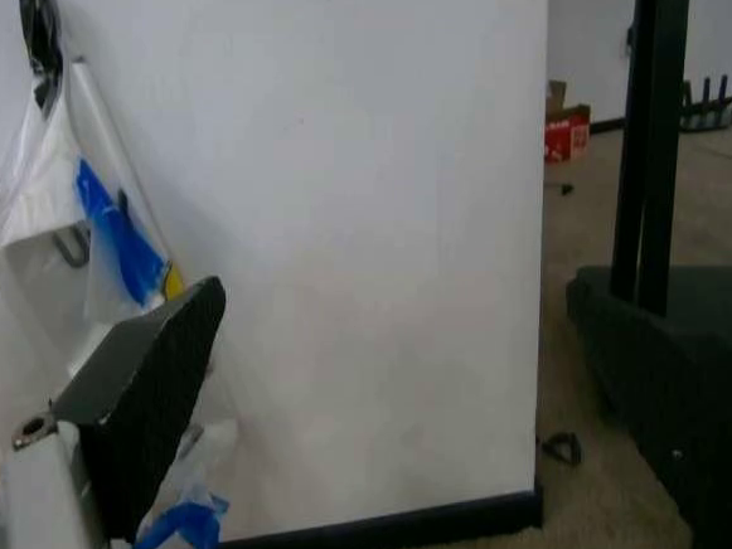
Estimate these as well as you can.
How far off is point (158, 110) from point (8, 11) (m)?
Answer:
0.156 meters.
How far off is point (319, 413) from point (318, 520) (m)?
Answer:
0.134 meters.
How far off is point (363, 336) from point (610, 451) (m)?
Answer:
0.478 meters.
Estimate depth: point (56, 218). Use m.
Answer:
0.354 meters.
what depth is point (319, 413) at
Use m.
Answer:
0.524 meters.
